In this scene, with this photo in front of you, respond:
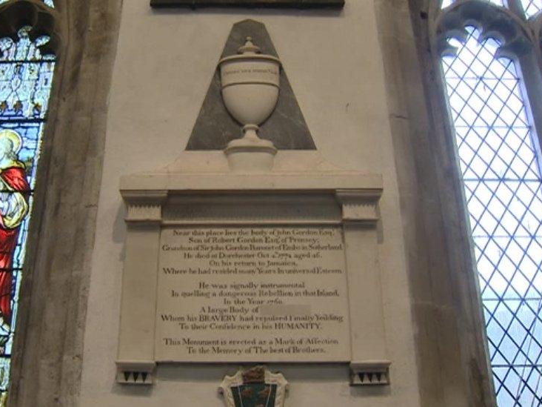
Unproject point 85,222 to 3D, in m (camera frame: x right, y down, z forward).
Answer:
(-1.15, 0.12, 4.52)

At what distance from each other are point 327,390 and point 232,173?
136 centimetres

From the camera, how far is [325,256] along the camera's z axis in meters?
4.31

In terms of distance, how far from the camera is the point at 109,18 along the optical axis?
522 cm

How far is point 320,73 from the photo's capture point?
5.06 metres

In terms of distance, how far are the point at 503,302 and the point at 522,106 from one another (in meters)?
1.63

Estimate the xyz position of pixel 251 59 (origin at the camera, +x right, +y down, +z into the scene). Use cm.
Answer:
(-13, -94, 484)

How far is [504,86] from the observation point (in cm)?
576

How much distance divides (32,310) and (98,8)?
2.24 m

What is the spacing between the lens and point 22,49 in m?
5.72

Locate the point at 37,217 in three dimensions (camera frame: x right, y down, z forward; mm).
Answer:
(-1587, 96, 4947)

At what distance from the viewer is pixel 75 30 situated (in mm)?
5398

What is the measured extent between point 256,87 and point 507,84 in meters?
2.18

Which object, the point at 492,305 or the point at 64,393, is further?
the point at 492,305

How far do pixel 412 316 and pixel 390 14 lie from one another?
7.37ft

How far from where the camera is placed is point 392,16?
5.32 meters

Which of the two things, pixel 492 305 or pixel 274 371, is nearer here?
pixel 274 371

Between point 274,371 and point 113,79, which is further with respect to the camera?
point 113,79

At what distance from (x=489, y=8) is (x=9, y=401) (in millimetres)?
4532

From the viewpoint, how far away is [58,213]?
15.1 ft

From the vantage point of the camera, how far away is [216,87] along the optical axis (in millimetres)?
4939
